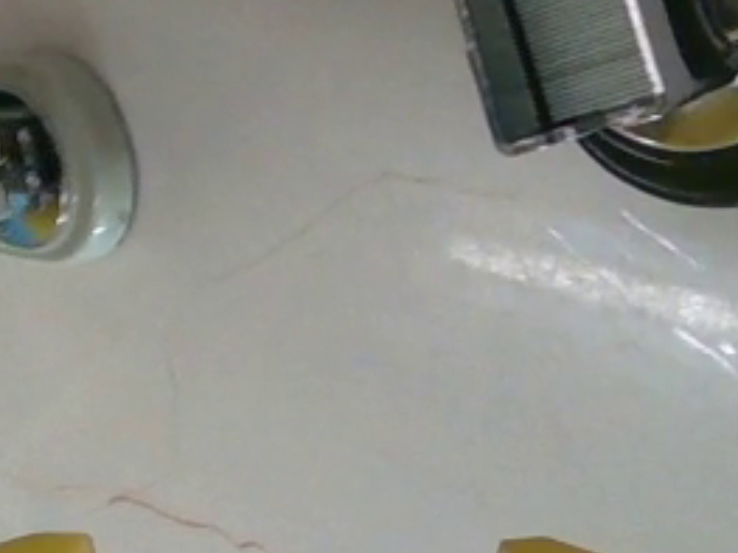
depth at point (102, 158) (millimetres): 177
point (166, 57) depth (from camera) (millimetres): 165
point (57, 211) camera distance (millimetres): 176
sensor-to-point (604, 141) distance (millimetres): 125
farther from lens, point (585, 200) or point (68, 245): point (68, 245)
